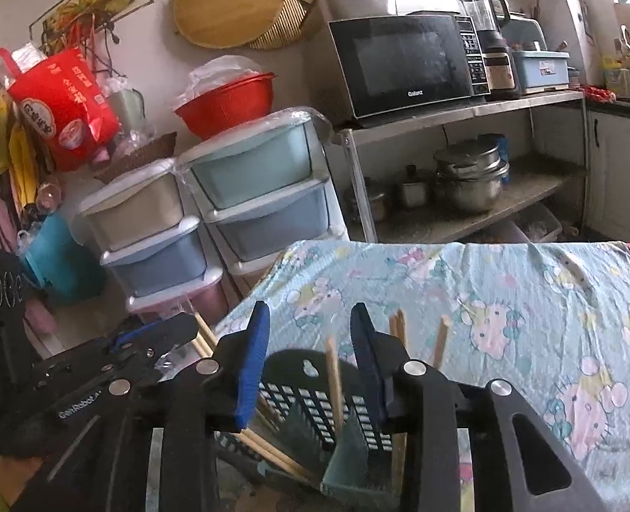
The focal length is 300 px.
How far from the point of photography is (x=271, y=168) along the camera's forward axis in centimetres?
67.4

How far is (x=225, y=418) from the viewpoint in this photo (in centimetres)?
6.4

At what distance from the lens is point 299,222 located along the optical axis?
741mm

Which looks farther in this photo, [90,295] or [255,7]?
[90,295]

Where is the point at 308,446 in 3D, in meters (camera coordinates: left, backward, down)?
(0.005, -0.220, 0.167)

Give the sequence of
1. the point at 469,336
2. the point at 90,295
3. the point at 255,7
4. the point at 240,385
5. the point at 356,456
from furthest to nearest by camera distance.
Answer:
1. the point at 90,295
2. the point at 255,7
3. the point at 469,336
4. the point at 356,456
5. the point at 240,385

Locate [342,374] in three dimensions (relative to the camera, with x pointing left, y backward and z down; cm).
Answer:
(-1.9, -18.8, 8.0)

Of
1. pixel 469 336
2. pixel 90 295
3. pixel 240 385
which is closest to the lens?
pixel 240 385

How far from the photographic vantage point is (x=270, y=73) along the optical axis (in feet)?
2.070

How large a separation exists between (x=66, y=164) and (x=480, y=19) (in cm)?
143.9

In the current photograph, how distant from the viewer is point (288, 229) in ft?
2.440

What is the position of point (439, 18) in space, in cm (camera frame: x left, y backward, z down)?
(-34.9, -55.6, -63.8)

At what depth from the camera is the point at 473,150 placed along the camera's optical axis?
78.9 cm

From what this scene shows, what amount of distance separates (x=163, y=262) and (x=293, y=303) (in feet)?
1.419

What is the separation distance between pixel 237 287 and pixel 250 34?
0.811 m

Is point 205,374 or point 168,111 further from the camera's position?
point 168,111

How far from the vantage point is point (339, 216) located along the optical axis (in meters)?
0.800

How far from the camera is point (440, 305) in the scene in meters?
0.394

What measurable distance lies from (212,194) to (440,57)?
710mm

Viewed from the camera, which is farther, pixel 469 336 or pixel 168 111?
pixel 168 111

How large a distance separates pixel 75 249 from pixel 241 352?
1.168 metres

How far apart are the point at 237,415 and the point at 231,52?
1.032 meters

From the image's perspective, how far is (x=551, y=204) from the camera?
103.1 centimetres
